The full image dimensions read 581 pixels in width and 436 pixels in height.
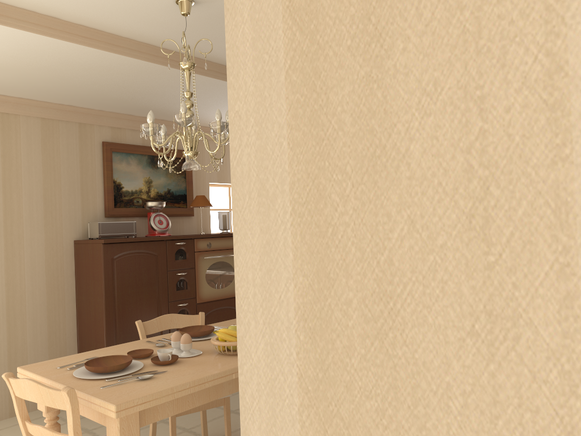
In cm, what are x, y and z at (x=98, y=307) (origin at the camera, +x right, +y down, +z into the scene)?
(-155, 72, 405)

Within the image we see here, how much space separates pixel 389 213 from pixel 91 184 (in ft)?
15.1

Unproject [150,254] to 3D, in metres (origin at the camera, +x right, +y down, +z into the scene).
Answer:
(-1.21, 0.31, 4.34)

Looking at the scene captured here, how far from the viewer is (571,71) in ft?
0.66

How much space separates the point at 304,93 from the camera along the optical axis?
290 mm

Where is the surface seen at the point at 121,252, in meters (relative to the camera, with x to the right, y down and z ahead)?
(-1.38, 0.29, 4.12)

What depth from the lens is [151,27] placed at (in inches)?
117

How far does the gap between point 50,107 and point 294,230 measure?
176 inches

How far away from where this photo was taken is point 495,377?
0.22m

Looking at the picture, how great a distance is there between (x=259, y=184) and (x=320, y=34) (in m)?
0.10

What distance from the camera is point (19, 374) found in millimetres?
2372

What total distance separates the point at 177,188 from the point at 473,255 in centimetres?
506

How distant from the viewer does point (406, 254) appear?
0.82 ft

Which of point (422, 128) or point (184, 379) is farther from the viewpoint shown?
point (184, 379)

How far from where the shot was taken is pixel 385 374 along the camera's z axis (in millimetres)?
257

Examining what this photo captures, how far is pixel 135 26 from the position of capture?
9.69 feet

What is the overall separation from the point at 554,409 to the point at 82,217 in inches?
181

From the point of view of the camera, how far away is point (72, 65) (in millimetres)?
3278

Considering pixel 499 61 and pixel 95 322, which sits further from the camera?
pixel 95 322

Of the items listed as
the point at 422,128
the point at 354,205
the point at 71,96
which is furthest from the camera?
the point at 71,96

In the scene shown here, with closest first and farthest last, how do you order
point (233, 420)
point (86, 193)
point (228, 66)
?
point (228, 66), point (233, 420), point (86, 193)

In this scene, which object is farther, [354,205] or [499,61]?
[354,205]

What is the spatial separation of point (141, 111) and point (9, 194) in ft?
4.36
